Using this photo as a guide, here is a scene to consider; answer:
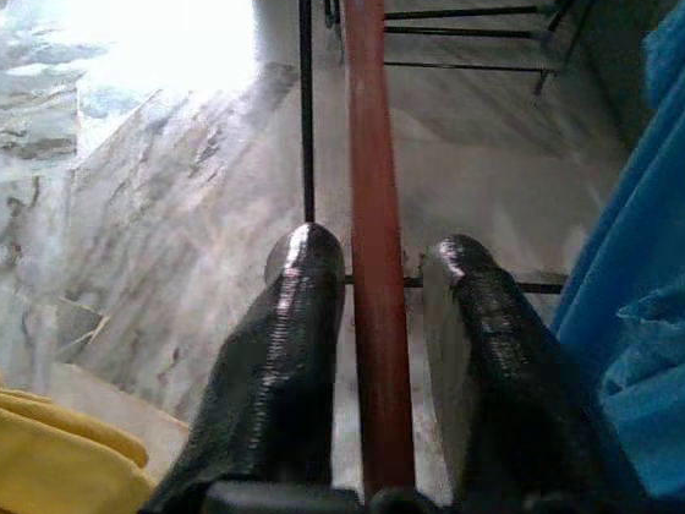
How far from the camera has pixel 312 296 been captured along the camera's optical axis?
0.076 meters

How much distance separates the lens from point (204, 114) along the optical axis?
1.129 metres

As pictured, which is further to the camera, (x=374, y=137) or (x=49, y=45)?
(x=49, y=45)

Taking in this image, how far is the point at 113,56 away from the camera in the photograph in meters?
1.252

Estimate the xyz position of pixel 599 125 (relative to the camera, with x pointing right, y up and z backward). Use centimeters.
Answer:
(56.7, 29.0, -107.7)

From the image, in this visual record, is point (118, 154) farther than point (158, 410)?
Yes

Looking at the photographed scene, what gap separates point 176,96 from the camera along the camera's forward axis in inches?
45.88

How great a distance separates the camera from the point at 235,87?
117.8 cm

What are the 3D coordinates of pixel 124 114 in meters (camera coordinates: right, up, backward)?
(-0.502, 0.329, -1.134)

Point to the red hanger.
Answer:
(370, 197)

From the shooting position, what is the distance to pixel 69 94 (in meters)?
1.175

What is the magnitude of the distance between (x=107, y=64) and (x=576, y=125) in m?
1.138

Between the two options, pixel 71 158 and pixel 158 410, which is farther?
pixel 71 158

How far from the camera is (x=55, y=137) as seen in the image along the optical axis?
43.24 inches

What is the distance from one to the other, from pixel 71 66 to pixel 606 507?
1.463 metres

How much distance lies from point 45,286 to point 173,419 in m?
0.358

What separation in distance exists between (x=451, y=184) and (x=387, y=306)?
94.3cm

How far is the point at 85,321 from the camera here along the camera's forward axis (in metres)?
0.855
